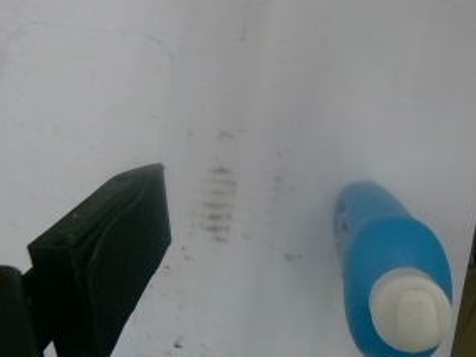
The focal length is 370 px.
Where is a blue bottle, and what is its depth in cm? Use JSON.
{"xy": [389, 250], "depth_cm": 17.4}
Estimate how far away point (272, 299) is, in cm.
34.9
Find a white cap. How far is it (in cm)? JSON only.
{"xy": [409, 302], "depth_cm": 14.6}
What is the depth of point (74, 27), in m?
0.356
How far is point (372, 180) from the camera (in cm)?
33.7
